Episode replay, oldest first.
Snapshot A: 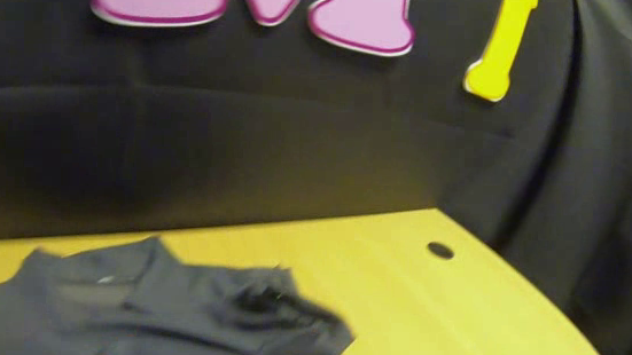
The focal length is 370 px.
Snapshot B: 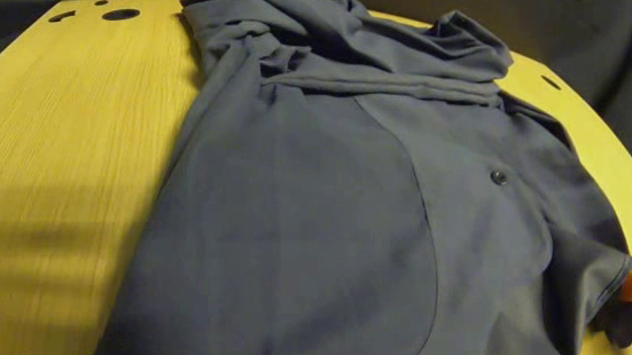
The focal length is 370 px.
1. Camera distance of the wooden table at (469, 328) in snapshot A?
45.1 cm
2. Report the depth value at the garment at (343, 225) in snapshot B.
22.0 cm
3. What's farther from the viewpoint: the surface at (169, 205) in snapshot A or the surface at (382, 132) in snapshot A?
the surface at (382, 132) in snapshot A
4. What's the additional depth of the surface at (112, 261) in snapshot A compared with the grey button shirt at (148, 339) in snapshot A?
10.5 cm
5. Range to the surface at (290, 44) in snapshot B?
38.9 cm
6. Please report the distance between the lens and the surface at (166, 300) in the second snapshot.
15.1 cm
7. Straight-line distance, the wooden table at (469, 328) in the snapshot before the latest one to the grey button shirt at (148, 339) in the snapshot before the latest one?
42.2 cm
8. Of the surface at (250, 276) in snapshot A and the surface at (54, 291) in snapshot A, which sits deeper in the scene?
the surface at (250, 276) in snapshot A
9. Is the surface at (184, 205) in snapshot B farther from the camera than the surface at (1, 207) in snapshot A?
nope
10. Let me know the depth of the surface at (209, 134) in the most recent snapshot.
23.8 cm
